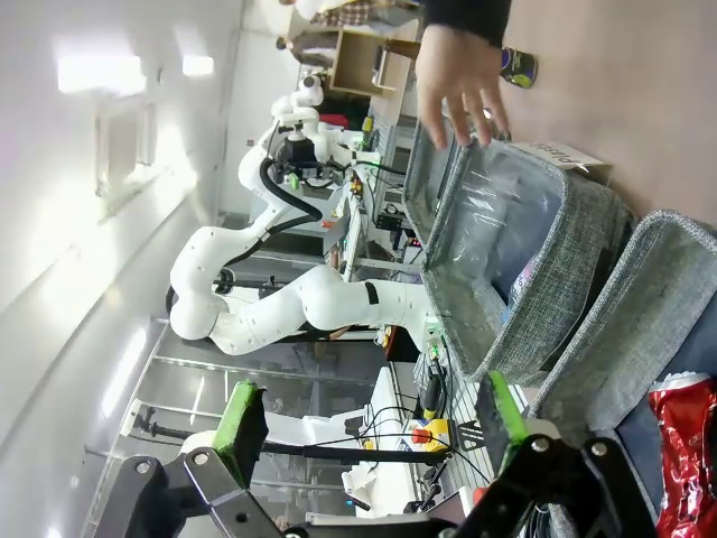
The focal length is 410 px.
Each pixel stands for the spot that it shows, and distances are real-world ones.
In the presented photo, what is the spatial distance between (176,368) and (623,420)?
3.78 m

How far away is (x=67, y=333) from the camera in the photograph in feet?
7.01

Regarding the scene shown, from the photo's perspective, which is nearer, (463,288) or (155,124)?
(463,288)

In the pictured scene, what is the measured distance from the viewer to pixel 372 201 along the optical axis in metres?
2.38

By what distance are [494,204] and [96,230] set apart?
271.6cm

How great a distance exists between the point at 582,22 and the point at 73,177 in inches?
103.33

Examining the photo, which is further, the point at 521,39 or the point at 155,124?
the point at 155,124

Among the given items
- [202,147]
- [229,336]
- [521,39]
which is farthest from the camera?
[202,147]

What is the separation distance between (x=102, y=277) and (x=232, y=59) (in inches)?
129.35

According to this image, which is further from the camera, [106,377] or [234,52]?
[234,52]

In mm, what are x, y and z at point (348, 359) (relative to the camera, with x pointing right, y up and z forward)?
(-107, -890, 4313)

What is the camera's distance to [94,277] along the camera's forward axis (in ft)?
7.97

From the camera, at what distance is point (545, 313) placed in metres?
0.33

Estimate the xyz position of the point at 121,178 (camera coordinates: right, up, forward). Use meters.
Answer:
(-1.763, 0.724, 2.609)

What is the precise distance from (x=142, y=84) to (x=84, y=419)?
8.394 ft

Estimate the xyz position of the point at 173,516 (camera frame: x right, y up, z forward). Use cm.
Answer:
(-4.9, -6.3, 8.6)

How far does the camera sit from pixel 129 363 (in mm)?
3068

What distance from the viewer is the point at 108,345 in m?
2.71

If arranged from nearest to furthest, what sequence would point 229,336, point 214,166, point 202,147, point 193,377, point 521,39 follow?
point 521,39 → point 229,336 → point 193,377 → point 202,147 → point 214,166

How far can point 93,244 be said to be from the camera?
236.6cm

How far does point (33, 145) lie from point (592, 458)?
2448mm

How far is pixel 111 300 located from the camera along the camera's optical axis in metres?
2.74

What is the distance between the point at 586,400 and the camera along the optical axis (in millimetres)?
323
